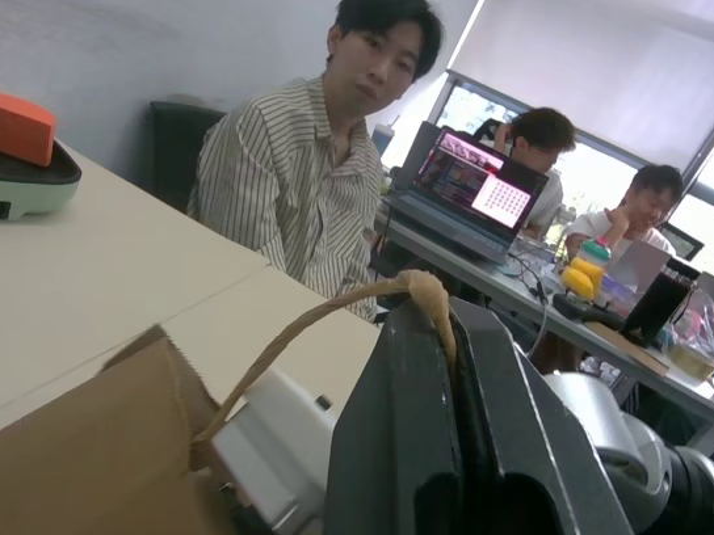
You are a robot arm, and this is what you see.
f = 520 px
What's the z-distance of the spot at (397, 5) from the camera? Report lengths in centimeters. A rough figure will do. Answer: 92 cm
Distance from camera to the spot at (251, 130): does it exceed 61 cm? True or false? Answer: true
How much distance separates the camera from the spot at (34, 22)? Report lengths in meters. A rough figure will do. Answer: 0.77 m
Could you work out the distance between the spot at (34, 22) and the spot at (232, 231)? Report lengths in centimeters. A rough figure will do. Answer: 46 cm
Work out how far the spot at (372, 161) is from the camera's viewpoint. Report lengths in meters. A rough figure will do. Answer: 1.26 m
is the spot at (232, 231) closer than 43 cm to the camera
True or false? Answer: false
